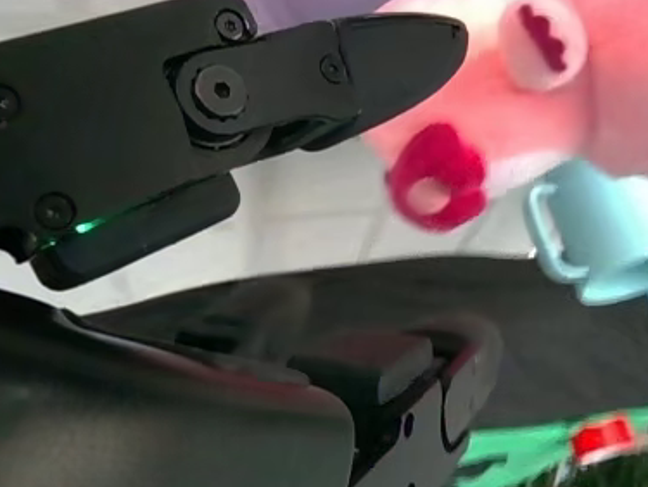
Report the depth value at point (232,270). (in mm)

550 millimeters

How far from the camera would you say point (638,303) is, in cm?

93.7 centimeters

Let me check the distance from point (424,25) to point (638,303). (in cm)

93.8 centimeters

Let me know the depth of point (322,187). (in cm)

45.8 centimeters

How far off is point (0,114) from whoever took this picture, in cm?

7.2 centimeters

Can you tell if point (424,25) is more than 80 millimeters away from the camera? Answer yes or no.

yes

